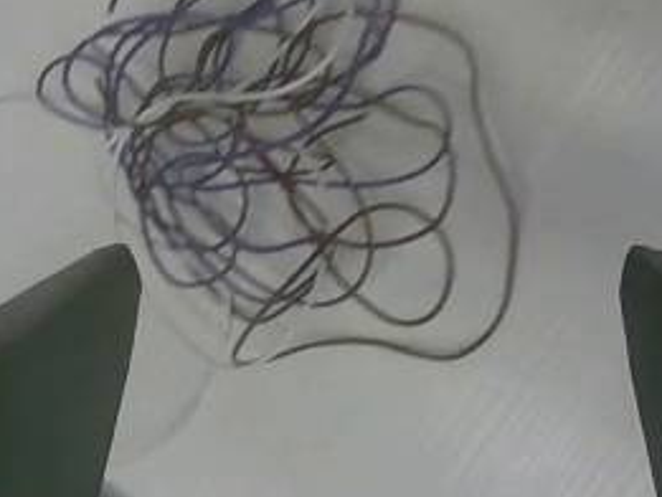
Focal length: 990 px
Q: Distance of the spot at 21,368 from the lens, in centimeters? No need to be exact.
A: 11 centimeters
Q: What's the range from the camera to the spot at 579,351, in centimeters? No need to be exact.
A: 31 centimeters
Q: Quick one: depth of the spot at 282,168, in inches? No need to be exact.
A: 13 inches
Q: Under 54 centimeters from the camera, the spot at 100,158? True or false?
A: true
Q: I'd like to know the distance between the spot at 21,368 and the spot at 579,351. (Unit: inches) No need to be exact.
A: 9 inches
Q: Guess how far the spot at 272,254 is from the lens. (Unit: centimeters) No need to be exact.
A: 34 centimeters
